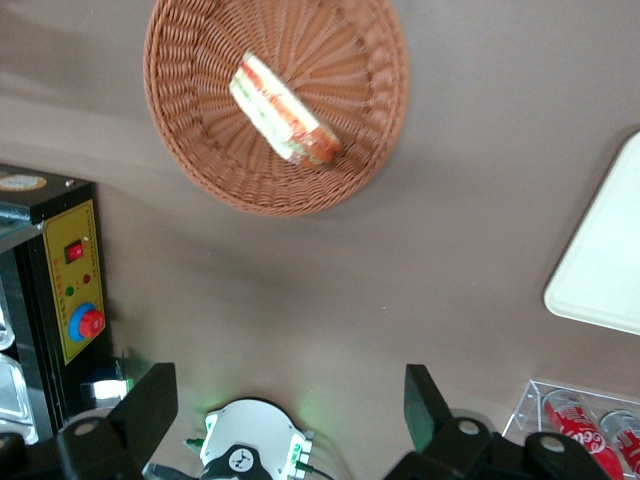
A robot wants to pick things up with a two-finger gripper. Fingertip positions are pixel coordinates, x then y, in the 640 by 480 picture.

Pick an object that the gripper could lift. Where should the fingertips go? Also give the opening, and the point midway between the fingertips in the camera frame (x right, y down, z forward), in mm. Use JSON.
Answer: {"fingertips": [[278, 168], [325, 96]], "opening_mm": 88, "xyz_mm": [-22, -113, 395]}

